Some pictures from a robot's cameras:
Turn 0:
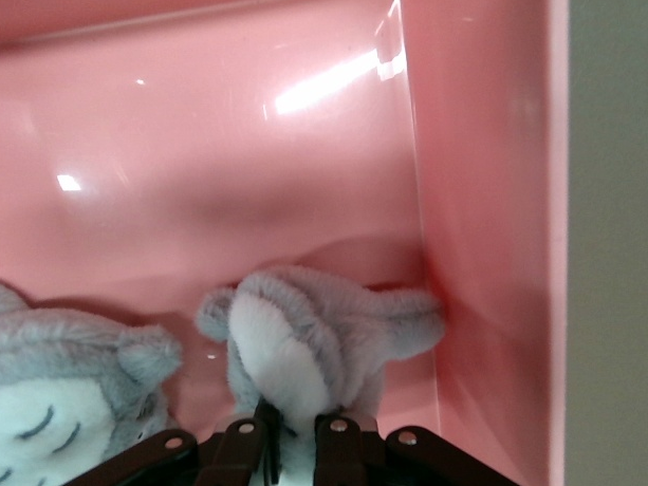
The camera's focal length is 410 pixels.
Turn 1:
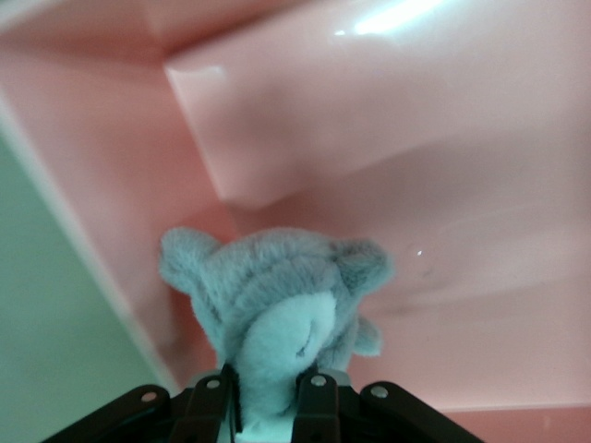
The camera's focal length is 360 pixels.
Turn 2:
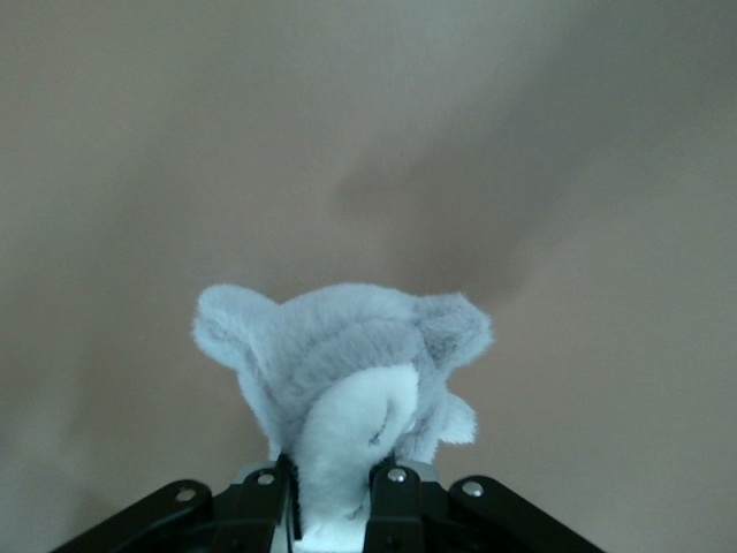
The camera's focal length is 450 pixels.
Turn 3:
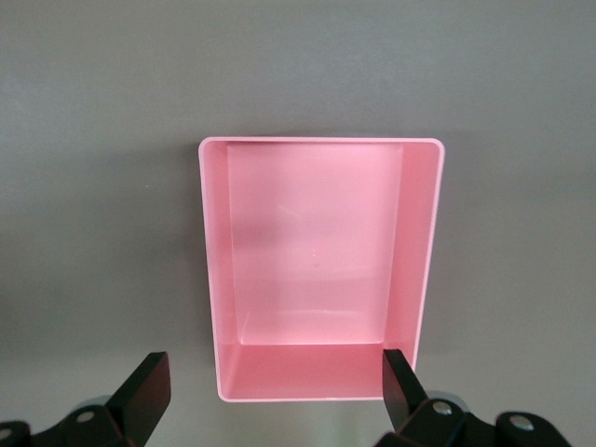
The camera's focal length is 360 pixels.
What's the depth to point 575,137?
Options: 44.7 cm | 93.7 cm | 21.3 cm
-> 44.7 cm
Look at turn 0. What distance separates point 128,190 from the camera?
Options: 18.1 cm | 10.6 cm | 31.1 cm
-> 18.1 cm
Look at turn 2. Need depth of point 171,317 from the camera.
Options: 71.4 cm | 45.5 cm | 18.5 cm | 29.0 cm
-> 29.0 cm
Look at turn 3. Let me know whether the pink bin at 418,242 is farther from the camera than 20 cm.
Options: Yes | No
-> Yes
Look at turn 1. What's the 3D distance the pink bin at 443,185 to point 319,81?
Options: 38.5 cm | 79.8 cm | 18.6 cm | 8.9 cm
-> 8.9 cm
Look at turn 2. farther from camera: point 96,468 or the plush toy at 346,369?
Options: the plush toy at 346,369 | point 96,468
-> point 96,468
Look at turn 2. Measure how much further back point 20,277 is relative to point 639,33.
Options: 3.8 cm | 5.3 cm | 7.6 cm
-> 5.3 cm
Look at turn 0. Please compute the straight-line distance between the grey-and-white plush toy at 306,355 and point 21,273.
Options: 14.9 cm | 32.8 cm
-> 14.9 cm
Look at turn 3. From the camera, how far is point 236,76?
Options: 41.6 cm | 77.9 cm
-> 41.6 cm
